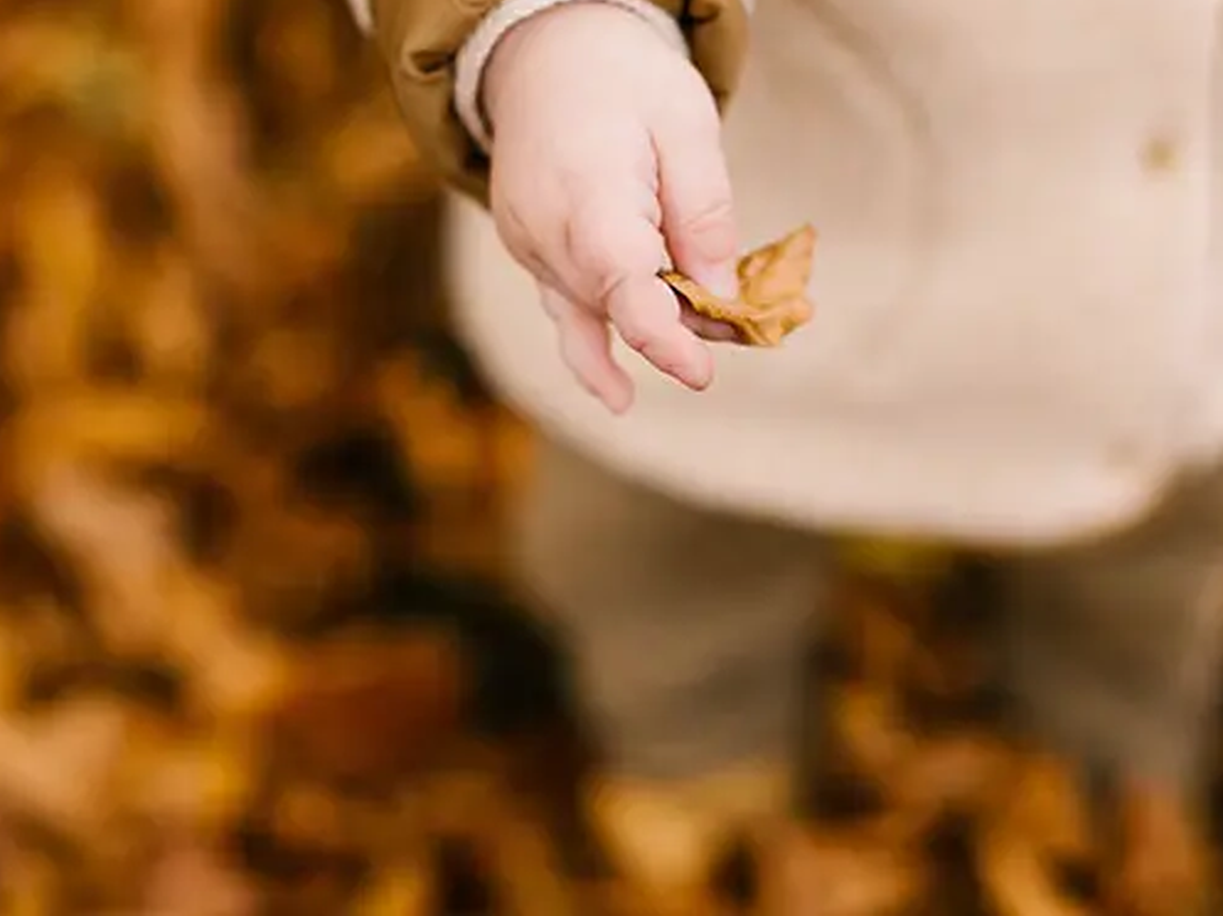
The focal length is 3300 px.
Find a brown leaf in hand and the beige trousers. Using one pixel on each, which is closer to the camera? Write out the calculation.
Brown leaf in hand: pixel (759, 291), depth ≈ 79.8 cm
Beige trousers: pixel (761, 597), depth ≈ 130.3 cm
Compare the depths: 79.8 < 130.3
Closer: brown leaf in hand
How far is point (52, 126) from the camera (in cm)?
158.8
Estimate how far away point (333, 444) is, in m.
1.535
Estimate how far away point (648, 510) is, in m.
1.224
